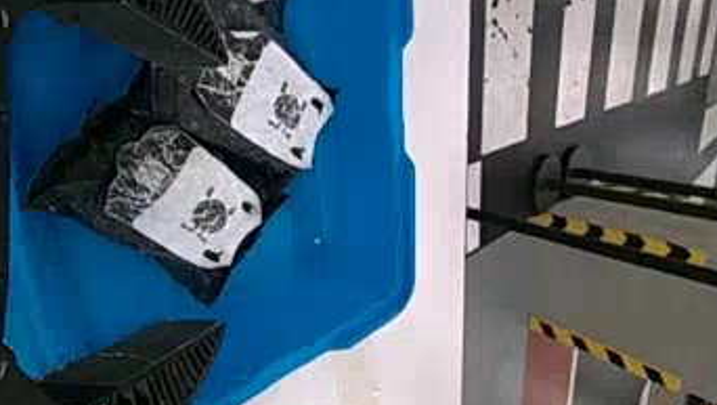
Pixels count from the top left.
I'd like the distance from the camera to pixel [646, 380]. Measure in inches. 235.8
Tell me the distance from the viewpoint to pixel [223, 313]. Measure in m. 0.320
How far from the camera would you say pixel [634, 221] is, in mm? 2265
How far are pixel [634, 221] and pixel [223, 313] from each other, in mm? 2477
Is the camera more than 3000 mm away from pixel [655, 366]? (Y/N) N
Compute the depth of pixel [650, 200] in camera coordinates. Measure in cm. 201.5
